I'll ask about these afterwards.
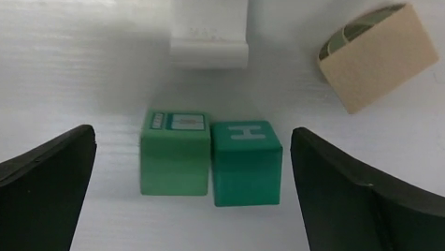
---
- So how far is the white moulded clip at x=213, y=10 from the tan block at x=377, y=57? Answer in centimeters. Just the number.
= 7
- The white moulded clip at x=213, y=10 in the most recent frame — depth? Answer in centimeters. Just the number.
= 15
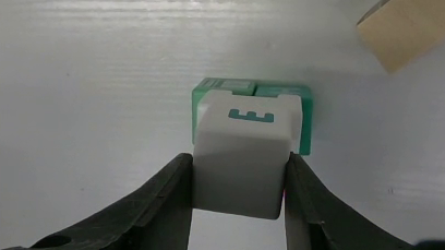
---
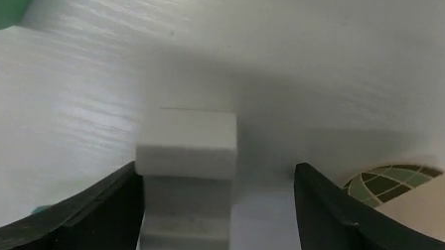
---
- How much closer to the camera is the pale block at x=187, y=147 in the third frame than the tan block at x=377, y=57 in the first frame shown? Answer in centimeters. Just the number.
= 4
